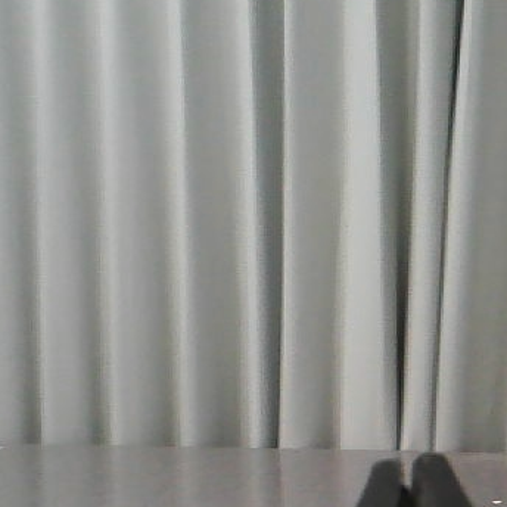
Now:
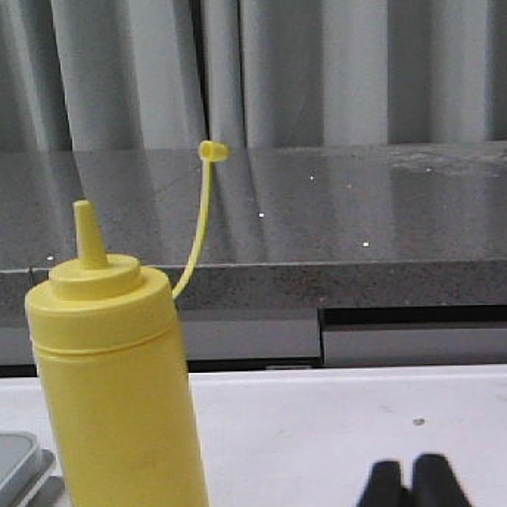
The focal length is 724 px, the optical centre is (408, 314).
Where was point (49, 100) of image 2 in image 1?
[266, 404]
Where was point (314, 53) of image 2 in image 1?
[500, 365]
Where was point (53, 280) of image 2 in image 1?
out of view
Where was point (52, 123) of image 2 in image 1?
[265, 422]
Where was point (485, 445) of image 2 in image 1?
out of view
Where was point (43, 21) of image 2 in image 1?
[271, 338]
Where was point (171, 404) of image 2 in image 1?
out of view
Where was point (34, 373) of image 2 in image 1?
out of view
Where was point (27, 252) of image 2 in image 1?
out of view
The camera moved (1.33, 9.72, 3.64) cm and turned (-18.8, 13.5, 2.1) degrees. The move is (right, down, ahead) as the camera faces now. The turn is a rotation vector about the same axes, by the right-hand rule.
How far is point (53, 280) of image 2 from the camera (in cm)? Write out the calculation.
Match in image 1: out of view, so can't triangulate
Estimated depth ~ 31.4 cm
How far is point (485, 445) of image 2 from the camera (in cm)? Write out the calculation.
Match in image 1: out of view, so can't triangulate
Estimated depth ~ 49.7 cm
